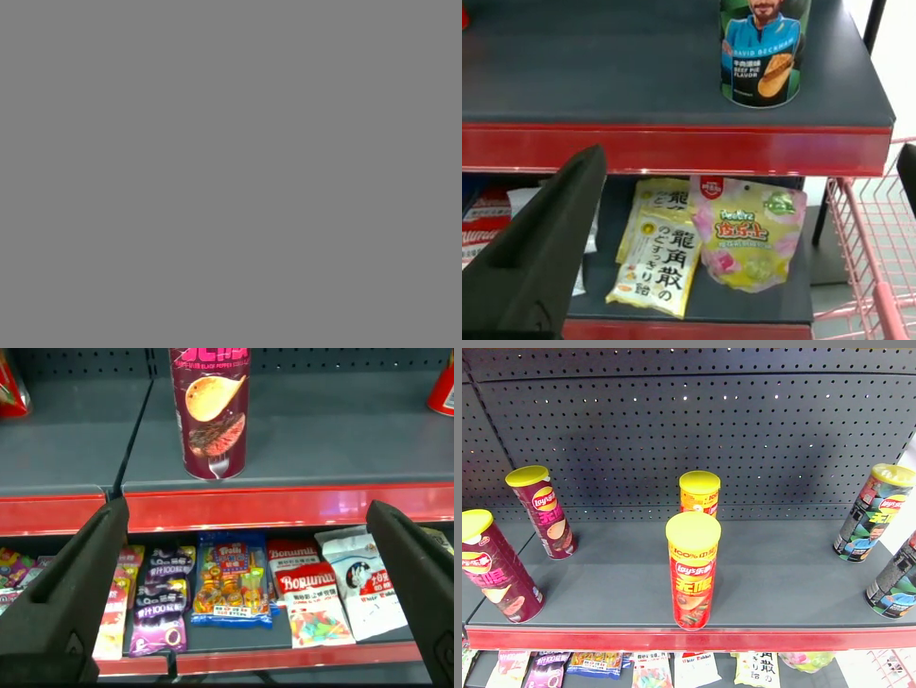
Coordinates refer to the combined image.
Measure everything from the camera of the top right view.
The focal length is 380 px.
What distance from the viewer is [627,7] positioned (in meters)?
0.46

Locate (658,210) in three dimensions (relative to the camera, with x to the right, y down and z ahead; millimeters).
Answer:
(-58, 78, 735)

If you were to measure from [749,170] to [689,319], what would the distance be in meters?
0.40

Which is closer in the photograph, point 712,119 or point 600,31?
point 712,119

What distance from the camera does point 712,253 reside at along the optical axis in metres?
0.61

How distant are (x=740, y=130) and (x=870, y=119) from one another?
0.320ft

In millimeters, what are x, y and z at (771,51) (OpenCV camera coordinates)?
(56, -80, 256)

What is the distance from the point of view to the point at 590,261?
2.299ft

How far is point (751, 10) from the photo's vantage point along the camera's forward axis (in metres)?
0.24

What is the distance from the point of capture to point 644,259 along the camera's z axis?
668mm

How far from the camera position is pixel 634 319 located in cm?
63.1

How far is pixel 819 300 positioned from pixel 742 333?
596mm

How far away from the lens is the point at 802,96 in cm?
30.1

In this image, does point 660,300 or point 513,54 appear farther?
point 660,300

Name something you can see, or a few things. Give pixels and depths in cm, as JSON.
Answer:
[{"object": "shelf", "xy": [618, 65], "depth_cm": 36.1}]

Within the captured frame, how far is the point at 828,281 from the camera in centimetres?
113.3

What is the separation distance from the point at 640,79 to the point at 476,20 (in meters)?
0.25

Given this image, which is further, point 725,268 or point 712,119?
point 725,268
